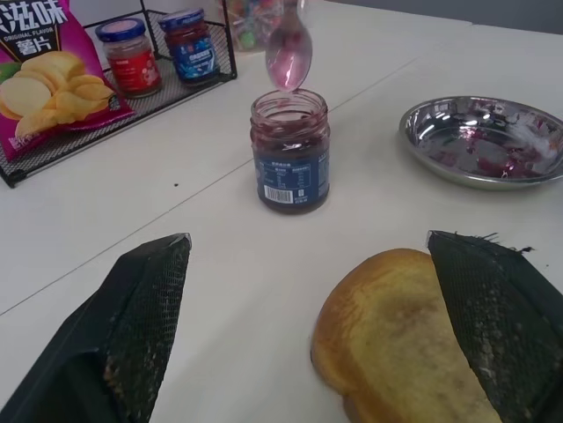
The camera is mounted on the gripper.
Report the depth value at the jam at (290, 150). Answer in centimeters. About 23.1cm
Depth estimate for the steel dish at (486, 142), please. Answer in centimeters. About 31.2cm
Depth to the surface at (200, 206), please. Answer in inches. About 11.4in
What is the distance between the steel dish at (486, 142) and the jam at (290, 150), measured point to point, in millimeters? About 197mm
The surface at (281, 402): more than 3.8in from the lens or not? Yes
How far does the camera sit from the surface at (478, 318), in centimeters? About 7.6cm
